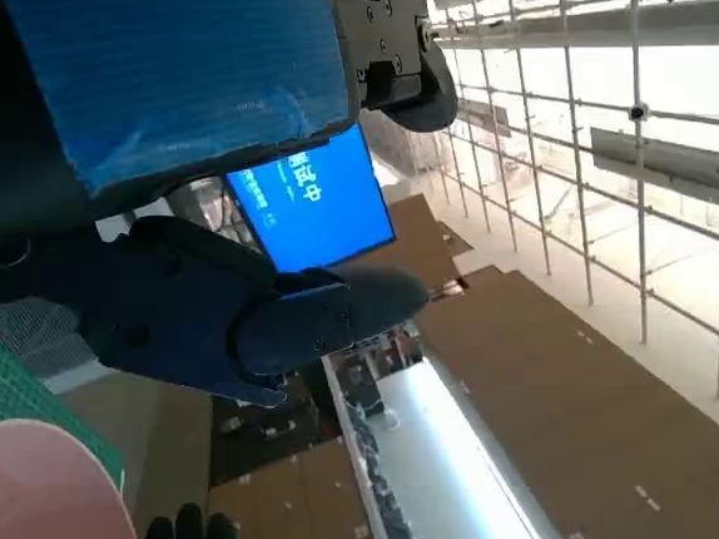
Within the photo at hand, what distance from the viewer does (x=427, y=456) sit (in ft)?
9.877

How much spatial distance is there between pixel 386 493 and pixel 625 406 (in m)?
1.419

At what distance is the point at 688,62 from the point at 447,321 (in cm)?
220.7

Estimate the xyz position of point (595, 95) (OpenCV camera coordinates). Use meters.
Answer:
(1.638, -1.203, 3.366)

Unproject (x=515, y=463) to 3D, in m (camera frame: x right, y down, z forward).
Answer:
(0.815, 1.011, 2.559)

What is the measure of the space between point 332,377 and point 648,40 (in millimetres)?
2875

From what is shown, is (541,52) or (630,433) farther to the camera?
(541,52)

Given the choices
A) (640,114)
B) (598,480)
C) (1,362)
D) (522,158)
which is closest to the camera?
(1,362)

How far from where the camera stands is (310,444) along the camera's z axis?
3018 mm

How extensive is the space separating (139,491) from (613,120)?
3.532 meters

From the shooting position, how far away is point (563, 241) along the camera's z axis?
13.904ft

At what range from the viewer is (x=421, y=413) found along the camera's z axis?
10.993 ft

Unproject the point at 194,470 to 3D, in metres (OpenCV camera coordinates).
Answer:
(-0.939, 1.147, 2.797)

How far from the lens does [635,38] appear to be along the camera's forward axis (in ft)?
9.159

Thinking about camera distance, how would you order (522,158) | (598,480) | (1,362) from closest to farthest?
(1,362) < (598,480) < (522,158)

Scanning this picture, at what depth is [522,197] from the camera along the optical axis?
15.208 feet

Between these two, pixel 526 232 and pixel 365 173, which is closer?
pixel 365 173

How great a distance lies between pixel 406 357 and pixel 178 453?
5.838ft

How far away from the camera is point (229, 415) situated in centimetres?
345.1

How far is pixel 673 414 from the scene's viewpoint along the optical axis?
257.1 centimetres

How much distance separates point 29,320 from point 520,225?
4.318m

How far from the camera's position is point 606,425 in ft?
8.543

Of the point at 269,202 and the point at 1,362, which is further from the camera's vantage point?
the point at 269,202
